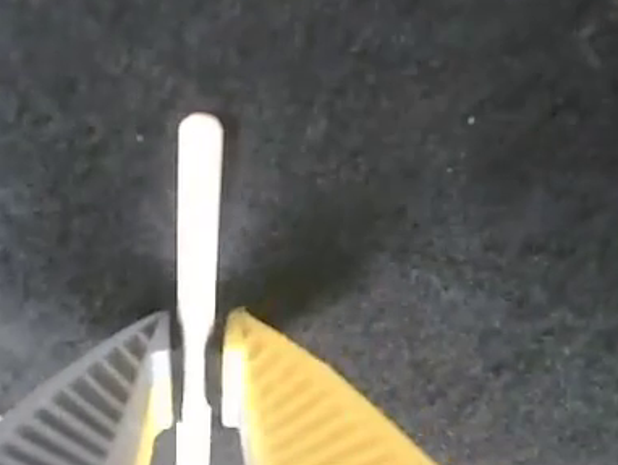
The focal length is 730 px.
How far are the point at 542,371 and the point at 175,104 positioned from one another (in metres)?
0.105

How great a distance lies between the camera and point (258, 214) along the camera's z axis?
0.453ft

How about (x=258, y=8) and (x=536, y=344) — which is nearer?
(x=258, y=8)

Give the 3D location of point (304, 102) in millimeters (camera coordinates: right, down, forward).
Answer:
(-1, -22, 127)

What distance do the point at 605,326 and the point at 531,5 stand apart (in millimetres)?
78

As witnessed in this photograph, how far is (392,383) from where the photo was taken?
16.9 centimetres

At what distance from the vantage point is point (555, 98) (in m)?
0.134

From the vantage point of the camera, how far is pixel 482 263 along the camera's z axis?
15.3cm

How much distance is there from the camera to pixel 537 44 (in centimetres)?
12.8

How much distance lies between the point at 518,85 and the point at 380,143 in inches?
0.99

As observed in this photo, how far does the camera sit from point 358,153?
0.440 feet

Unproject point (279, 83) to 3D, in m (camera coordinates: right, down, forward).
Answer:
(-0.005, -0.025, 0.124)

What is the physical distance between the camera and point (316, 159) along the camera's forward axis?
13.4 centimetres

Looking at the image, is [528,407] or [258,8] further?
[528,407]

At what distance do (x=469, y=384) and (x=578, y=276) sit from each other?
3.5 cm

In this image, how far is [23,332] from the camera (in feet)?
0.480

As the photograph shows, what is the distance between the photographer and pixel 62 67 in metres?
0.117

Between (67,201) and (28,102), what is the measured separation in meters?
0.020

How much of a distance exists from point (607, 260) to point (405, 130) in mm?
55

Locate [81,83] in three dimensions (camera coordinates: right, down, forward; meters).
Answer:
(-0.038, -0.025, 0.119)
